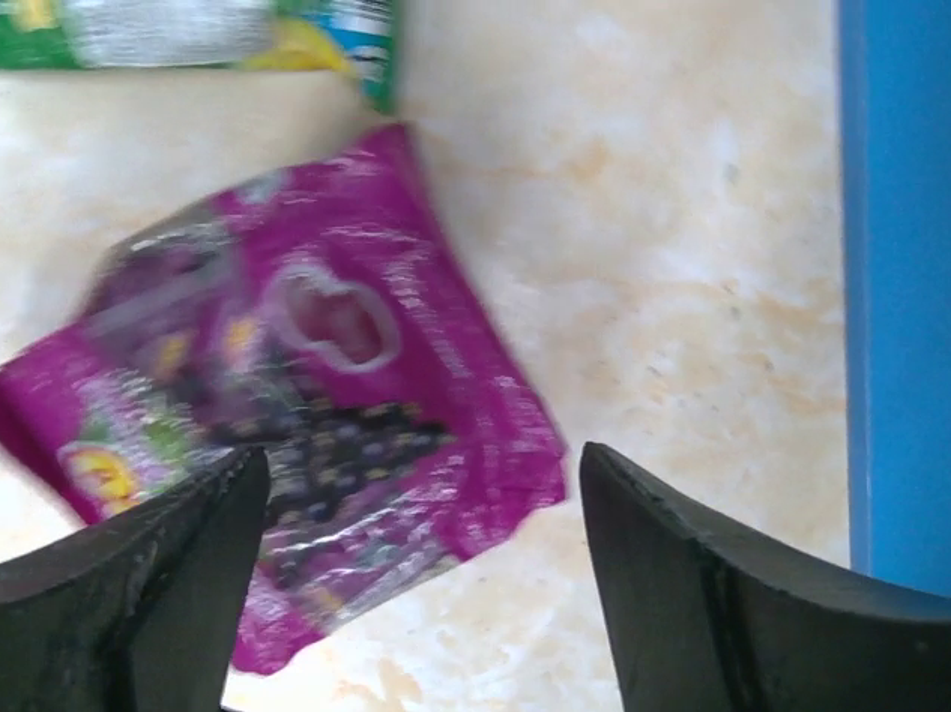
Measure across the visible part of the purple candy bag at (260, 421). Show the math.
True size ≈ 13.9 cm
Endpoints: (86, 521), (476, 298)
Size in pixels = √((476 − 86)² + (521 − 298)²) = 449 px
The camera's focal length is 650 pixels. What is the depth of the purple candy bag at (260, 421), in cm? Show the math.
Depth = focal length × true size / size in pixels = 650 × 13.9 / 449 = 20.1 cm
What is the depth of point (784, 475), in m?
0.29
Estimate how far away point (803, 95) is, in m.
0.25
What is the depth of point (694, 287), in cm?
26.2
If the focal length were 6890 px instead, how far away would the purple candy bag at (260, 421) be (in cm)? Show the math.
Depth = focal length × true size / size in pixels = 6890 × 13.9 / 449 = 213.3 cm
